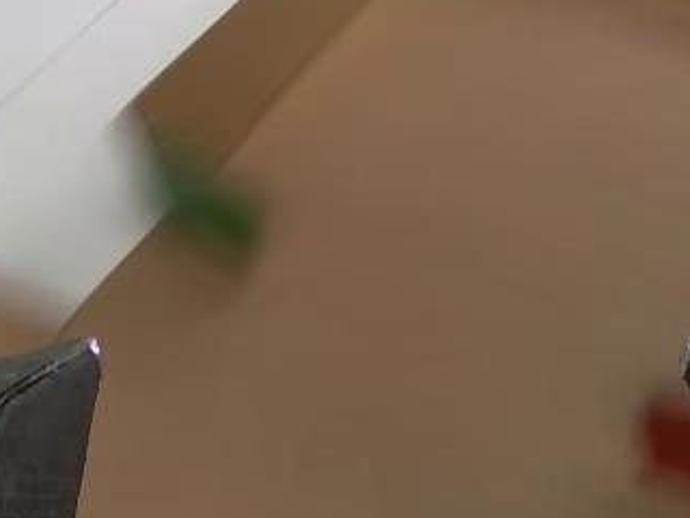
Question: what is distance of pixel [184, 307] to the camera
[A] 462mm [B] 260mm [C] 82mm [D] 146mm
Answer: [B] 260mm

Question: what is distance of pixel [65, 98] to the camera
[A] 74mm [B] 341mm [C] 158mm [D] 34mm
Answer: [B] 341mm

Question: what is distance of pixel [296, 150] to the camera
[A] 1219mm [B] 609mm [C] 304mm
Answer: [C] 304mm

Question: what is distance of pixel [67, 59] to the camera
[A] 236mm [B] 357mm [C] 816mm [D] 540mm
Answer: [B] 357mm

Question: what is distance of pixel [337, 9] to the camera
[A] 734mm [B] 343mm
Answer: [B] 343mm

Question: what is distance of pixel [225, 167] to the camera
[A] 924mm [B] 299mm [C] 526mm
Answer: [B] 299mm

